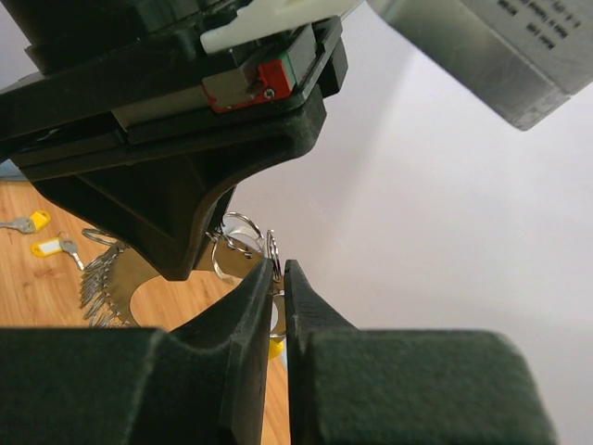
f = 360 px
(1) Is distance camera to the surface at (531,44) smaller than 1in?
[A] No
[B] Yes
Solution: A
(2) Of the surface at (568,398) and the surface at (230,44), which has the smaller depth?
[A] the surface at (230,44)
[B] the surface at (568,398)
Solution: A
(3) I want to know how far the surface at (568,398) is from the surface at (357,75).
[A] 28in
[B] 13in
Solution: A
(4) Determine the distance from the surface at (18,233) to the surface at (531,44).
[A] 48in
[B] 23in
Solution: B
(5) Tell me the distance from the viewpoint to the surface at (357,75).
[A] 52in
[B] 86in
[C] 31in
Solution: C
